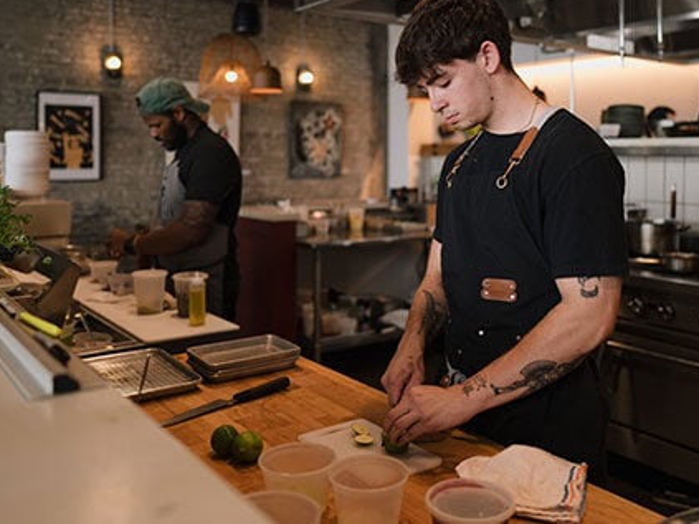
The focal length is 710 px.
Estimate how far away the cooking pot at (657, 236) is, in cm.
406.6
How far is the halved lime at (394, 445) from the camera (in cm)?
153.5
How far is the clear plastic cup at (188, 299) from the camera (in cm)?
259.2
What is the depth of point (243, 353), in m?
2.17
